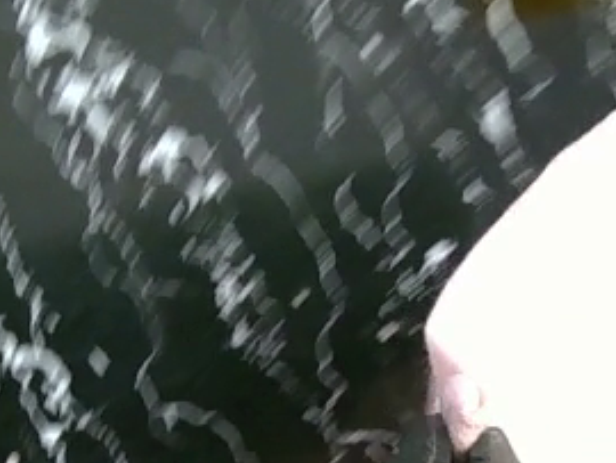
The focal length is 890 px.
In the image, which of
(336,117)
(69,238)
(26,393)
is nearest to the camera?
(26,393)

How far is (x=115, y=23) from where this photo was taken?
51.0 cm

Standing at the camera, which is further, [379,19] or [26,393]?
[379,19]

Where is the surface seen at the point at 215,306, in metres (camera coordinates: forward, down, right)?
(0.460, 0.039, -0.045)

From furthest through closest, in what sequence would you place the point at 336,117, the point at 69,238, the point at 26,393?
the point at 336,117 → the point at 69,238 → the point at 26,393

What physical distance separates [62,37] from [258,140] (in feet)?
0.36

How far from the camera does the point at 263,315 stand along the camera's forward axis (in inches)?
18.21

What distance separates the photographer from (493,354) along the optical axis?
160 mm

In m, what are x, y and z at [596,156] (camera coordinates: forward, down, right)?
(0.183, -0.016, 0.060)

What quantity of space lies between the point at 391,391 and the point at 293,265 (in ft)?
0.27

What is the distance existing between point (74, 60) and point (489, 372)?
38.7 centimetres

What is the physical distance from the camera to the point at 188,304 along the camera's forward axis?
0.46 m

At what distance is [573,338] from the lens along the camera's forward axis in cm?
16.6

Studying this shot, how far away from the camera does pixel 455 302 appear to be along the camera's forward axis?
165 mm

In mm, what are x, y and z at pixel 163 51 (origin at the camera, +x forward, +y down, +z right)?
(510, -95, -74)

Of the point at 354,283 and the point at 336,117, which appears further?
the point at 336,117

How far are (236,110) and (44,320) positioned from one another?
150 millimetres

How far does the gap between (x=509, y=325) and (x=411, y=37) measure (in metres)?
0.41

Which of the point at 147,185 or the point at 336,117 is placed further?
the point at 336,117

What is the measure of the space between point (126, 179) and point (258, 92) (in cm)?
8.8

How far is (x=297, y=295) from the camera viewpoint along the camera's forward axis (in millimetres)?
470

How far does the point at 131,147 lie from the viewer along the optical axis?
48.5cm

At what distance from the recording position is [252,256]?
1.555 ft
